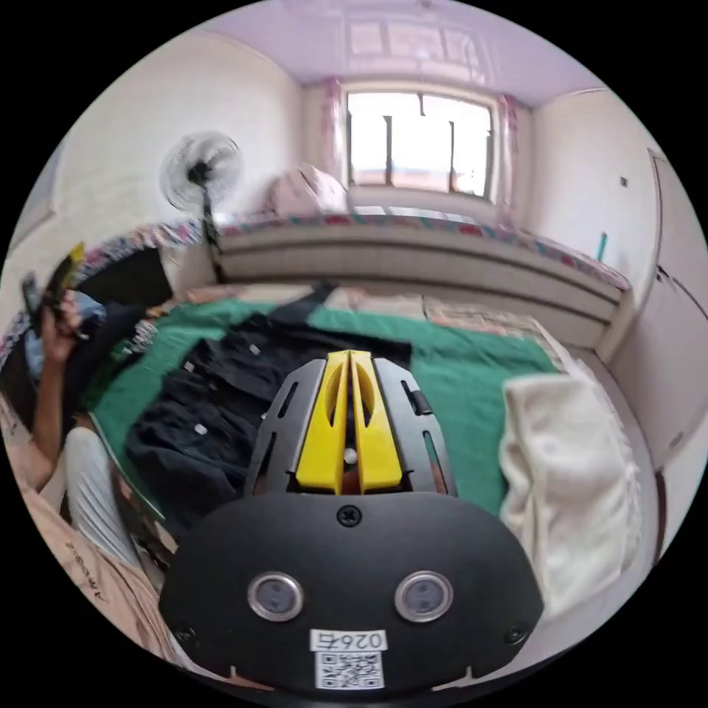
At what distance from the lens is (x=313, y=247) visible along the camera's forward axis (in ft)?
4.292

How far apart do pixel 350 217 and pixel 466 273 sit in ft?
2.786

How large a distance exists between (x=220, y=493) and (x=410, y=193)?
359.3cm

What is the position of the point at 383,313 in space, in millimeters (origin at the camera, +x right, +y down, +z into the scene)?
(99, -165, 746)

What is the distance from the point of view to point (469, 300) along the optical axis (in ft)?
4.382

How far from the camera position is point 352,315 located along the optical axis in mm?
733

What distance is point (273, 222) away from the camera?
1220mm

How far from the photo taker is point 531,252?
1014 millimetres

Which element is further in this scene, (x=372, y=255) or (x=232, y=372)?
(x=372, y=255)

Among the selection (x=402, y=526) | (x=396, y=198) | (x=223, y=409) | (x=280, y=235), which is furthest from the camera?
(x=396, y=198)

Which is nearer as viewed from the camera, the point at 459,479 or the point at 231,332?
the point at 459,479

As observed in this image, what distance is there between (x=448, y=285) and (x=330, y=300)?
893 millimetres

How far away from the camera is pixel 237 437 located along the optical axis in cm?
37.5

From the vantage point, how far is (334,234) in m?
1.230

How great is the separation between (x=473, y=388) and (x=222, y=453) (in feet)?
1.966

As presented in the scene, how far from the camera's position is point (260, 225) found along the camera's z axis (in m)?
1.239

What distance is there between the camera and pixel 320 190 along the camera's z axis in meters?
1.951

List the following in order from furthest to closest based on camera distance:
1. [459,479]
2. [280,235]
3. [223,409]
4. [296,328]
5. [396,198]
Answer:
1. [396,198]
2. [280,235]
3. [296,328]
4. [223,409]
5. [459,479]

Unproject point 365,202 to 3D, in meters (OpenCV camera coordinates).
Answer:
(0.130, -2.332, 2.592)

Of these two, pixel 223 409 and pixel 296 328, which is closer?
pixel 223 409

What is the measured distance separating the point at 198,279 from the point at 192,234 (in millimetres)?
364

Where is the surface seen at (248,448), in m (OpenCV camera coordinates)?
(-0.213, 0.177, 0.356)

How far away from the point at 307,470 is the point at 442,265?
1458mm
